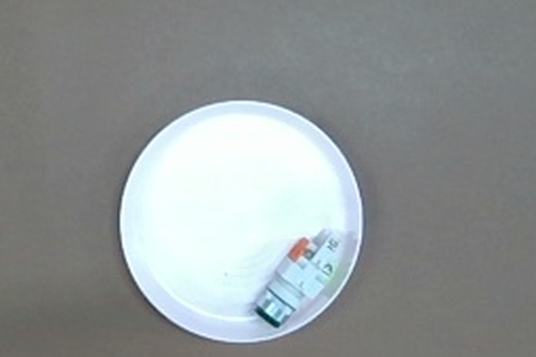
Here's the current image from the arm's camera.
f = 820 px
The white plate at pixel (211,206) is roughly 7.3 in across.
